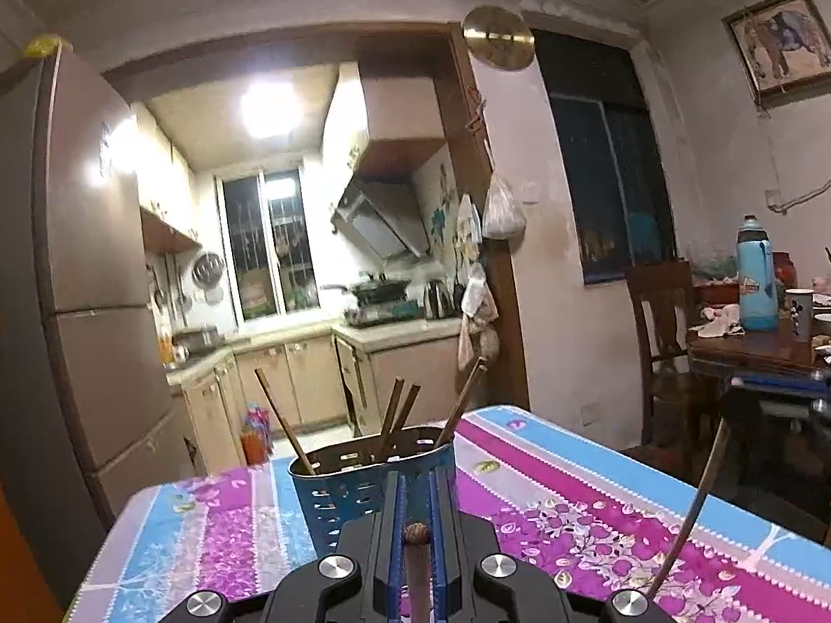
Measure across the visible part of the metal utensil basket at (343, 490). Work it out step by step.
Real size ≈ 14.3 cm
Edges: (303, 508), (454, 459)
Apparent size = √((454 - 303)² + (508 - 459)²) = 159 px
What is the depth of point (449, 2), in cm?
138.8
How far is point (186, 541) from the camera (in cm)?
50.2
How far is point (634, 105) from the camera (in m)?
1.84
